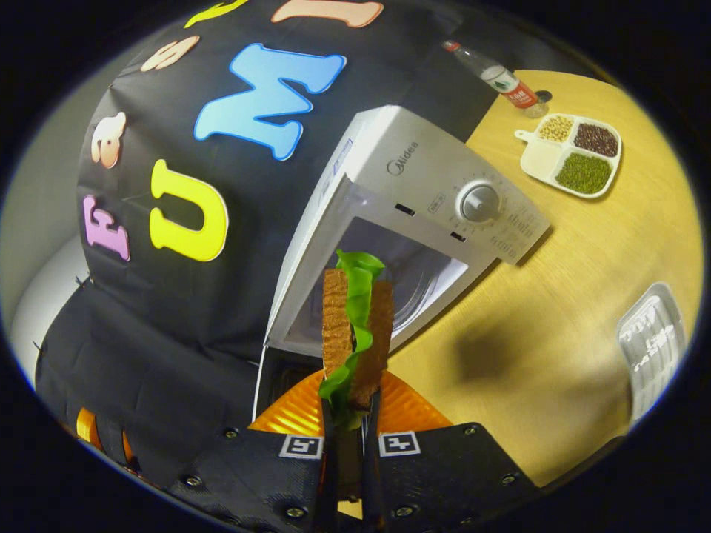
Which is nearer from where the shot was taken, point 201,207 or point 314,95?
point 314,95

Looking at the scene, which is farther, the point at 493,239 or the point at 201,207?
the point at 201,207

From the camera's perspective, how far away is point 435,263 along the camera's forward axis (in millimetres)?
340

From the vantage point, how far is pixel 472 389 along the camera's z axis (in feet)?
0.832

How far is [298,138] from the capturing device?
0.445 meters

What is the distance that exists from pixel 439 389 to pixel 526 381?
0.149m

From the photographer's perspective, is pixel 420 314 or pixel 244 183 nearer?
pixel 420 314

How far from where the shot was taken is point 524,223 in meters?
0.207

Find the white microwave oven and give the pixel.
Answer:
(418, 214)

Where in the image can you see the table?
(582, 244)

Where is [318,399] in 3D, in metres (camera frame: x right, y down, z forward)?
(-0.017, 0.072, 0.096)

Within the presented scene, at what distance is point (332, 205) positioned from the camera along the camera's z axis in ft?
0.674

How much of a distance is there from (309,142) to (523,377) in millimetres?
604

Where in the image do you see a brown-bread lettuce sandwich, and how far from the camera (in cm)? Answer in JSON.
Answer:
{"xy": [355, 326], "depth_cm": 11.1}

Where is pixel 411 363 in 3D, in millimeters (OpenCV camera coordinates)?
(103, 198, 387)

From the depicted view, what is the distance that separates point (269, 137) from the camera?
0.436m

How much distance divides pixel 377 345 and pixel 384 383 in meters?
0.025

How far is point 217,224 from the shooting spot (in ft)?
1.756

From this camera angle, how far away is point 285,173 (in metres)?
0.492

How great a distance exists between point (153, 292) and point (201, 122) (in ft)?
2.279
